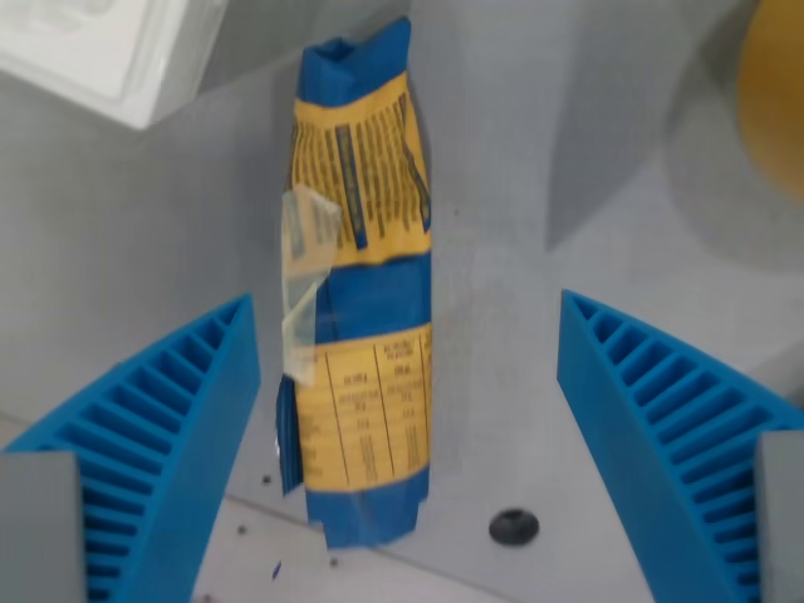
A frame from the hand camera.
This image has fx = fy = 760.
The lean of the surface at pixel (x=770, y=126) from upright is 1°.
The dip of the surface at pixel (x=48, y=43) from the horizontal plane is 16°.
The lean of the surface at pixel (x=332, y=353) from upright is 86°.
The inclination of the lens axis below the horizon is 65°.
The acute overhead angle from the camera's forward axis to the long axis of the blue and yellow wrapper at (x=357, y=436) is 0°.
